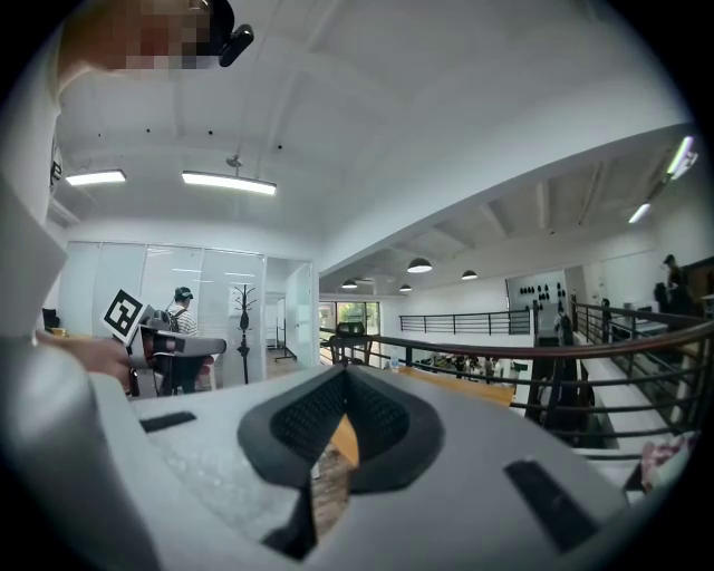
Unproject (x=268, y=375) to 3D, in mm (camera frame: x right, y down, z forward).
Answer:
(-1711, 1929, 3150)

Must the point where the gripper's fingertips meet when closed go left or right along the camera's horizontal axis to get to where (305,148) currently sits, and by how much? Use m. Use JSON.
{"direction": "left", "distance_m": 0.667}

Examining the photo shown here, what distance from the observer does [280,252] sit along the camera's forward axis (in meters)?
3.076

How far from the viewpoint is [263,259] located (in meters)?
2.869

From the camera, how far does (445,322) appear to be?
670.5 centimetres

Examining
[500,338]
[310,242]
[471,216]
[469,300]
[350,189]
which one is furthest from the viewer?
[469,300]

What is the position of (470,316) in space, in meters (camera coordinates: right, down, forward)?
(4.921, 1.269, 5.918)

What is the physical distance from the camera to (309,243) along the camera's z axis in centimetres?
342.1

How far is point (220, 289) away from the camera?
2.391 m

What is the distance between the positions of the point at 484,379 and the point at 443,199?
1.534 meters

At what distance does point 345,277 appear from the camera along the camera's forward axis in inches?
267.74

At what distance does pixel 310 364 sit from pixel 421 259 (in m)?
3.149

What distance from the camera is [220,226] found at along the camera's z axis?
249.6 centimetres

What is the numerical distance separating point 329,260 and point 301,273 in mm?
979

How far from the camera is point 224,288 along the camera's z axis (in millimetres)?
2433

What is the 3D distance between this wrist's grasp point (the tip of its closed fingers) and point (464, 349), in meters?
1.455

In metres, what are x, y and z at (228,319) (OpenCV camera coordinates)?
(-1.967, 0.566, 2.389)

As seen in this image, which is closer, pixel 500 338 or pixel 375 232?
pixel 375 232

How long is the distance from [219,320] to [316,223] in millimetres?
2679

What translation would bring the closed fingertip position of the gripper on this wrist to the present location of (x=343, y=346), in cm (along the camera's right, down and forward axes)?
(-6.1, 68.5, 184.8)

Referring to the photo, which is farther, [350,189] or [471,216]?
[471,216]

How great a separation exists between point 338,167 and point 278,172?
3.433 ft

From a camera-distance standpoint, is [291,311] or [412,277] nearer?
[291,311]

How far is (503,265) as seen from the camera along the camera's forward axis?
15.750ft

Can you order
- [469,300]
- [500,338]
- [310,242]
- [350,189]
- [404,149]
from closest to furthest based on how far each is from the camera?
[404,149] < [350,189] < [310,242] < [500,338] < [469,300]

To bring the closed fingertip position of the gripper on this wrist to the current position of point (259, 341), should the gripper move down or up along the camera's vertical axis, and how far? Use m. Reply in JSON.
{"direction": "down", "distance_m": 0.924}

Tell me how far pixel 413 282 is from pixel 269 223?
6.844m
